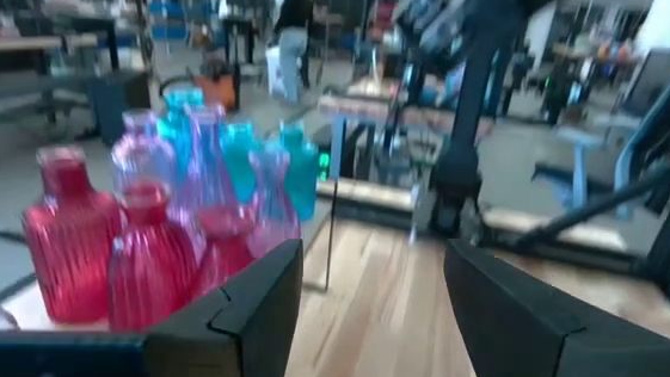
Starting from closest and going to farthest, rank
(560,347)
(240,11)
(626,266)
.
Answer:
1. (560,347)
2. (626,266)
3. (240,11)

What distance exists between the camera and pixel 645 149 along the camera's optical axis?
5.730 feet

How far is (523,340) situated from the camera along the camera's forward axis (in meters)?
0.07

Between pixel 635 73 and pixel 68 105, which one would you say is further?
pixel 635 73

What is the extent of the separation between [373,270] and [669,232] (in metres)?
0.49

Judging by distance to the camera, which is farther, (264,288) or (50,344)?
(264,288)

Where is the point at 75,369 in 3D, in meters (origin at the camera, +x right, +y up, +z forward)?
(-0.024, -0.017, 0.036)

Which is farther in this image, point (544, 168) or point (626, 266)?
point (544, 168)

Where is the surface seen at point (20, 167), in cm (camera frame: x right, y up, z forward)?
(-222.3, 14.7, 276.2)

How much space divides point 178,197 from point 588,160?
203.1cm

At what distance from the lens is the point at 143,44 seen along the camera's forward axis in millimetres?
4212

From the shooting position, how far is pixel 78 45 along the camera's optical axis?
130.70 inches

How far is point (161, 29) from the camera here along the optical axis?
4.89m

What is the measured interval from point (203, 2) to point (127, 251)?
17.748ft

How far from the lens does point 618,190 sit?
0.62 meters

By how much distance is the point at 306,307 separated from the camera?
1.770ft

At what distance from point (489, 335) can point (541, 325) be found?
0.02 metres

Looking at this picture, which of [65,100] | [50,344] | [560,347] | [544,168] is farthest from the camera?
[65,100]

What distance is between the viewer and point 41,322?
0.29 meters

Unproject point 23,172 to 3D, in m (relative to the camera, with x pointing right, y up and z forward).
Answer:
(-2.164, 0.111, 2.709)

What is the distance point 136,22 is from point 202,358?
4913 mm

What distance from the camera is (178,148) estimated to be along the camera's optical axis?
432mm

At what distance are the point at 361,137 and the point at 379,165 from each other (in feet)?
0.79
